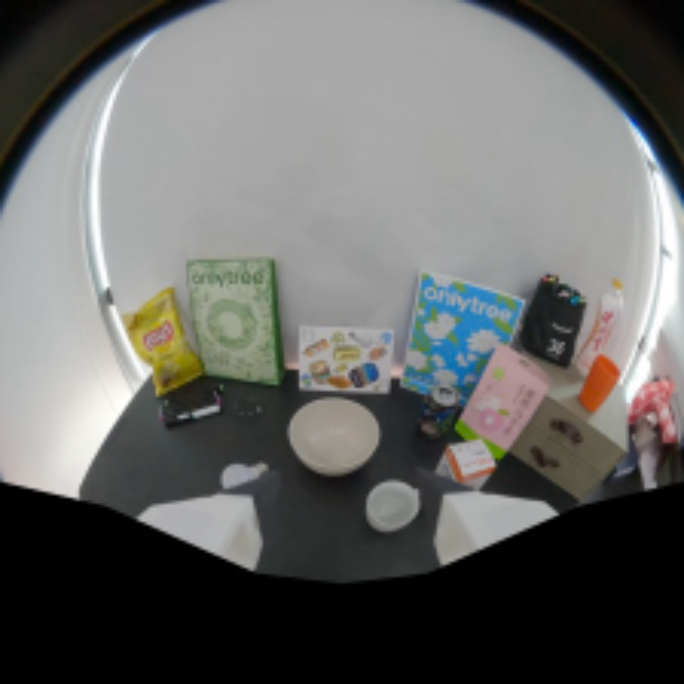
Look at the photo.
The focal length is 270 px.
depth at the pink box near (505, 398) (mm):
420
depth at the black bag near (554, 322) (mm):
399
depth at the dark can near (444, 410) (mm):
441
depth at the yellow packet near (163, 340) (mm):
515
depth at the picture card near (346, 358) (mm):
589
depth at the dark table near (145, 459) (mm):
392
